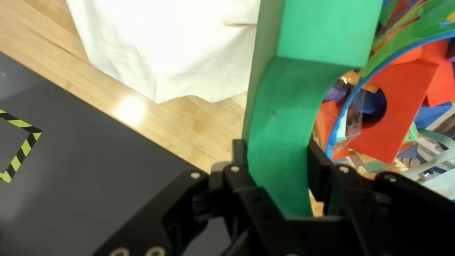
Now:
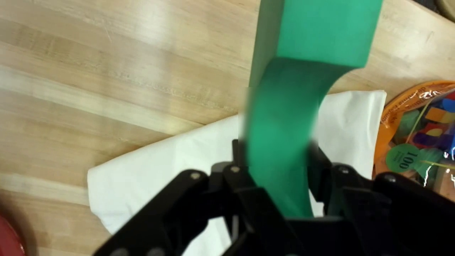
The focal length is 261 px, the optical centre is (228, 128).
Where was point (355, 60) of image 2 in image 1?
moved
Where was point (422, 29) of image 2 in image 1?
out of view
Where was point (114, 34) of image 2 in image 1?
out of view
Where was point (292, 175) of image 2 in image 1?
moved
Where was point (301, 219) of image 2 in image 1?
on the gripper
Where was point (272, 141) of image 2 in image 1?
moved
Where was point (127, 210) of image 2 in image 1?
out of view
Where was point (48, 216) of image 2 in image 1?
out of view
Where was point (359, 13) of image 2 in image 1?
moved
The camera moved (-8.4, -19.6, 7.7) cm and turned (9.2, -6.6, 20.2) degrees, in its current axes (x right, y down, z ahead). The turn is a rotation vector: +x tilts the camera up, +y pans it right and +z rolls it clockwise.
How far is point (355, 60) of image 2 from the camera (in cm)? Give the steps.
Match in image 1: it moved, so can't triangulate
Estimated depth ≈ 11.2 cm
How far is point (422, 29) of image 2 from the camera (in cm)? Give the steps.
Match in image 1: out of view, so can't triangulate
Estimated depth ≈ 38.6 cm
